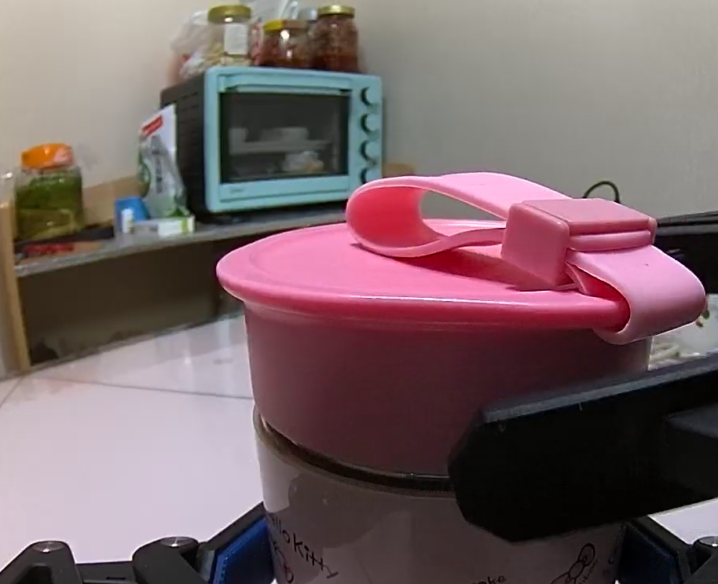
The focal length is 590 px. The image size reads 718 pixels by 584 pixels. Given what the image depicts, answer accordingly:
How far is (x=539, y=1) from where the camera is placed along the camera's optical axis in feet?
3.38

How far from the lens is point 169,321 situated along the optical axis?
4.258 ft

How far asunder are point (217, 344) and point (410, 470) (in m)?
0.48

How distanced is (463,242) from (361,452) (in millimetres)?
37

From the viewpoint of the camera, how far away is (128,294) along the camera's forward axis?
1227 mm

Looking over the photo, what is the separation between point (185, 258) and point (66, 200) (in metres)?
0.33

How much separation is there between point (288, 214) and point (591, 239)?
1155 millimetres

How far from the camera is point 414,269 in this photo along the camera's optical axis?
9.1cm

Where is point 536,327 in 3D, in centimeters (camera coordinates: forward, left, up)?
(7.3, -2.3, -0.4)

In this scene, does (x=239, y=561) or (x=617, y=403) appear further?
(x=239, y=561)

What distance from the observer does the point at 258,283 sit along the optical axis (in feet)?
0.28

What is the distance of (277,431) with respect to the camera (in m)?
0.09

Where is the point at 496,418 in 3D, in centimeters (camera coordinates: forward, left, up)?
(7.0, -1.7, -1.5)

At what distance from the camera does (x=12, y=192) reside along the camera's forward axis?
40.31 inches

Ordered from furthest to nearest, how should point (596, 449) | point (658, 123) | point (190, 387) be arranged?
point (658, 123), point (190, 387), point (596, 449)

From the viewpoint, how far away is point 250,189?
1.16m

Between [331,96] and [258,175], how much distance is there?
9.47 inches

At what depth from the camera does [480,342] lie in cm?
7.4

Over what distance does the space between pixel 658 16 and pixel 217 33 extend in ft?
2.73

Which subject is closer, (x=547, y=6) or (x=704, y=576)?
(x=704, y=576)

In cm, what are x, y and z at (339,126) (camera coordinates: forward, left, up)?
(128.3, 4.9, 36.7)

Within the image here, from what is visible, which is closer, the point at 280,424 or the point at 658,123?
the point at 280,424

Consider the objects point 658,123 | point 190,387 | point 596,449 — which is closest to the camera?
point 596,449
